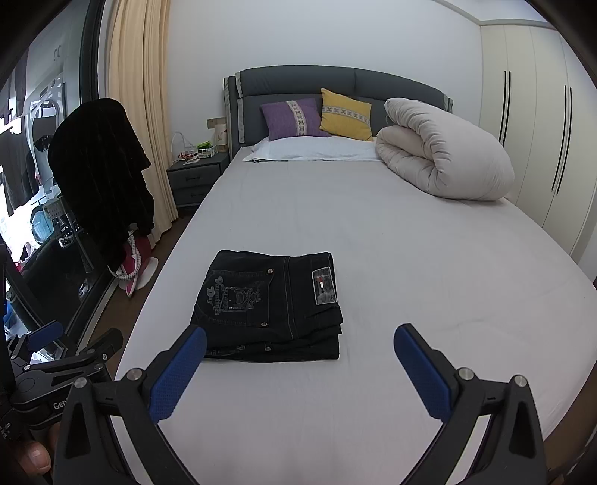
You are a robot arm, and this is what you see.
What's the range from the camera to the yellow cushion at [347, 114]?
In this image, the depth of the yellow cushion at [347, 114] is roughly 132.8 centimeters.
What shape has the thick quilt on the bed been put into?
It has been rolled up into a thick, rounded bundle.
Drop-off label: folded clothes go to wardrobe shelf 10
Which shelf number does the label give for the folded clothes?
Shelf 10
If you stretched a string from the white pillow at [313, 149] straight to the nightstand at [198, 179], how long would it be?
The direct distance between the white pillow at [313, 149] and the nightstand at [198, 179] works out to 85.9 centimeters.
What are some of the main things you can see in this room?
Bed, cushions, rolled quilt, folded dark clothing, nightstand, curtain, wardrobe
Tell me if the rolled cream duvet at [444, 157] is beyond 40 centimeters from the camera.
Yes
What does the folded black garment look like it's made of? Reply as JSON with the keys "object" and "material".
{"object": "folded black garment", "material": "denim"}
